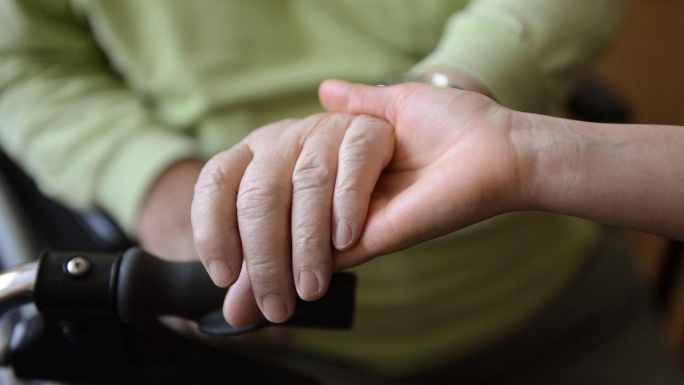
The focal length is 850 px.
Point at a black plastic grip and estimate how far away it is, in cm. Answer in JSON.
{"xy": [206, 299], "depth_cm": 43.1}
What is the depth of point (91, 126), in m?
0.645
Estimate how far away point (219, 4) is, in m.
0.643
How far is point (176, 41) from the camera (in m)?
0.638
